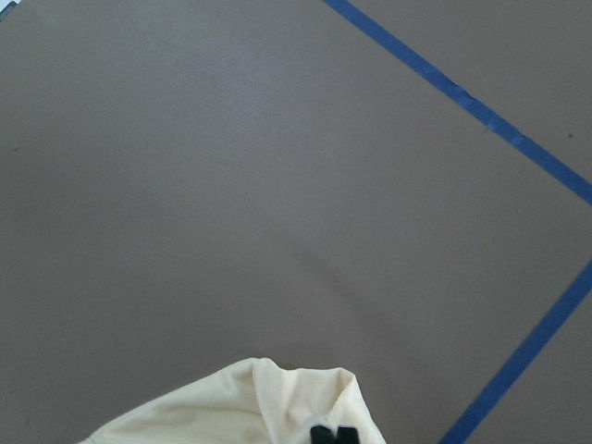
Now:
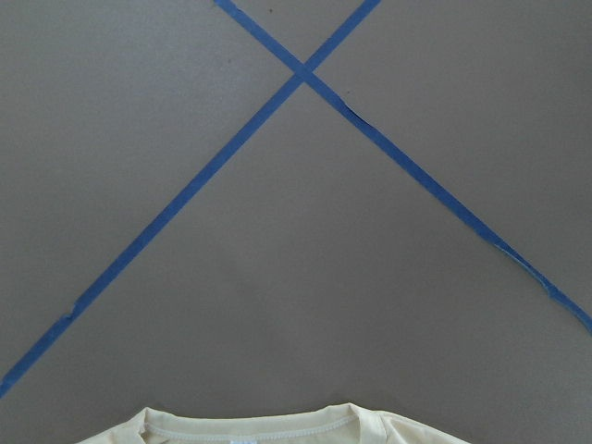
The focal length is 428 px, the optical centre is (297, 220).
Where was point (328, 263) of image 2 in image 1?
out of view
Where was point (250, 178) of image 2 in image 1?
[566, 384]
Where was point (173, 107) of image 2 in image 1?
[441, 278]
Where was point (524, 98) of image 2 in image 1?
out of view
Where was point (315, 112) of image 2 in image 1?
out of view
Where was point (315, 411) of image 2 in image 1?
out of view
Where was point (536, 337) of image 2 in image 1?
out of view
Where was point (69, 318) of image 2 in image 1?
out of view
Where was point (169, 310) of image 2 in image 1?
out of view
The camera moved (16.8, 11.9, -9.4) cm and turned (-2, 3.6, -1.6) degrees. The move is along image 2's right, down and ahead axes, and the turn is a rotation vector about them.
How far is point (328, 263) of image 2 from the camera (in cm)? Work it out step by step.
Same point in image 1: out of view, so can't triangulate
Depth ≈ 32.9 cm
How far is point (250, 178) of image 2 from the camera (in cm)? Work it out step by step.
Same point in image 1: (566, 384)
Lens distortion: small
Without the rotation = (566, 384) rotated by (2, -3.6, 1.6) degrees = (523, 368)
Disparity in x = 523 - 250 = 273 px
Pixels from centre = 523 - 297 = 226 px
Depth = (focal length * move right - pixels from centre * move ahead) / disparity = (428 * 16.8 - 226 * (-9.4)) / 273 = (7190.4 - (-2124.4)) / 273 = 9314.8 / 273 = 34.1 cm
